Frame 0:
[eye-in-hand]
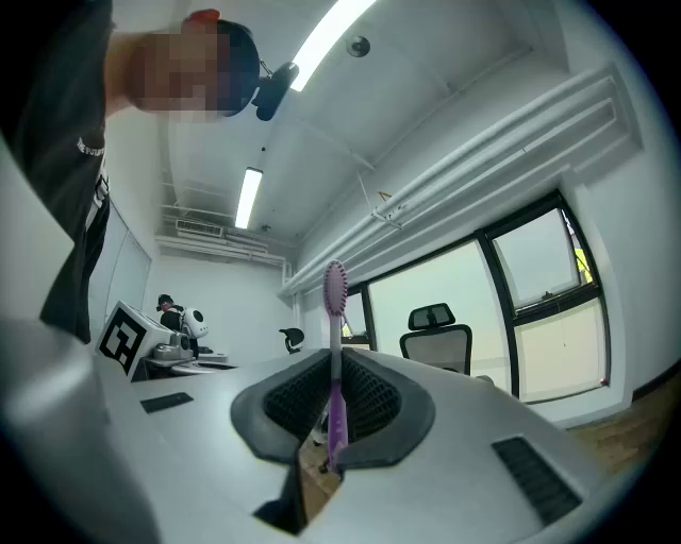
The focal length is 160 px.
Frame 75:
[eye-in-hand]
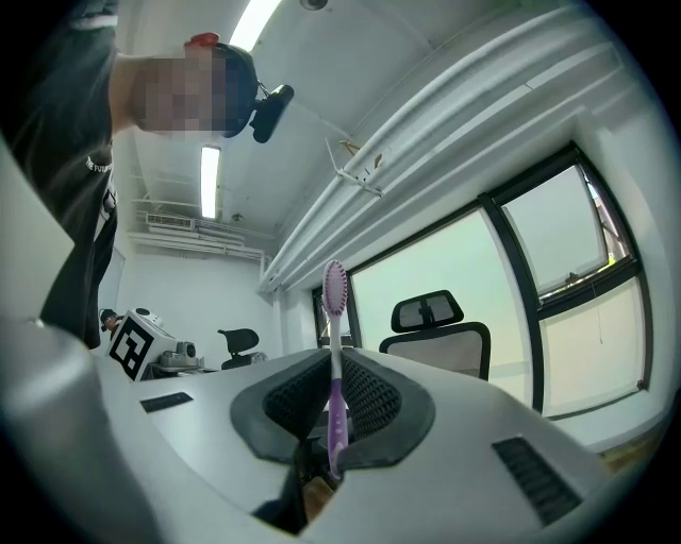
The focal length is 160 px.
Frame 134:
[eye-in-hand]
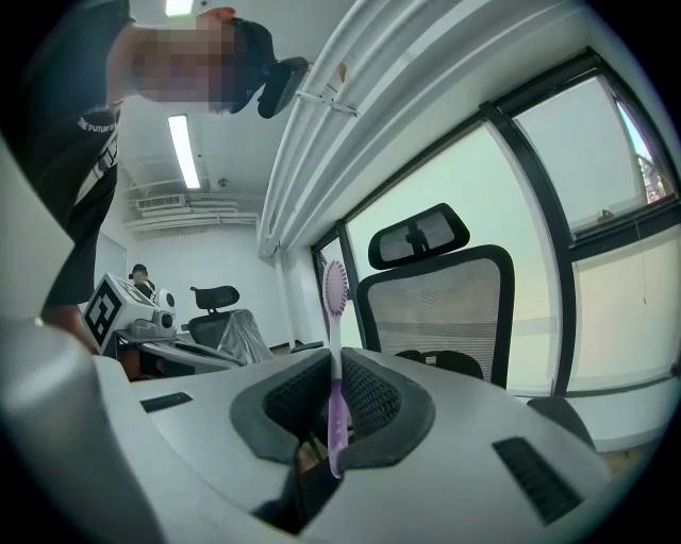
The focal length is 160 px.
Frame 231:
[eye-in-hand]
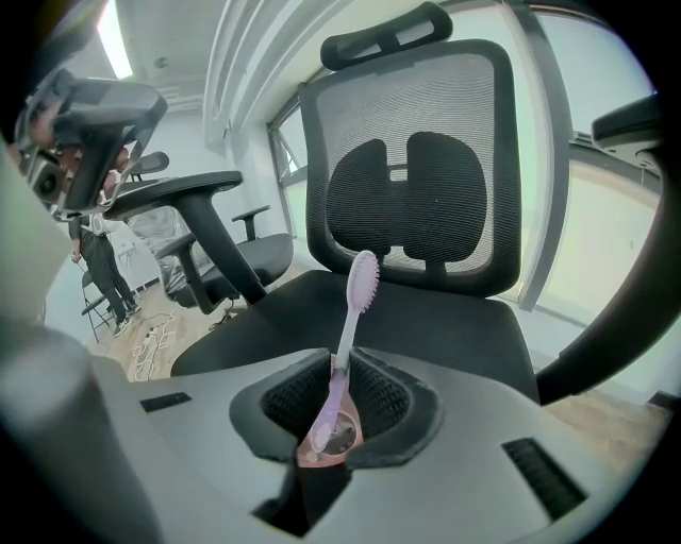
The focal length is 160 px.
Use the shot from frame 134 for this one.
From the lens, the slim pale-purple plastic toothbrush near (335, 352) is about 0.1 m away.
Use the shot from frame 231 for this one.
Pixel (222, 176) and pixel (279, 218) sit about 2.2 m from each other.
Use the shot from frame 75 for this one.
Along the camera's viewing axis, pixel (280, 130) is 1.6 m out.
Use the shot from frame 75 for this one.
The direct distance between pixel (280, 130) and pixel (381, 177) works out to 1.6 m.
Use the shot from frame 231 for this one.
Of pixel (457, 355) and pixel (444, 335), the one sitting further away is pixel (444, 335).
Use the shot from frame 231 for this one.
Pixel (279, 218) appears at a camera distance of 2.2 m.
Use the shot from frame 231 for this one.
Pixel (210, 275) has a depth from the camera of 0.5 m.
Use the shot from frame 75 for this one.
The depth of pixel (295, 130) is 1.6 m.
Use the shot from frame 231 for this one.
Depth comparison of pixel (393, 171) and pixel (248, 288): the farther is pixel (248, 288).
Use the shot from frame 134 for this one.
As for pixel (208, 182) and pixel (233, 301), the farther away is pixel (208, 182).
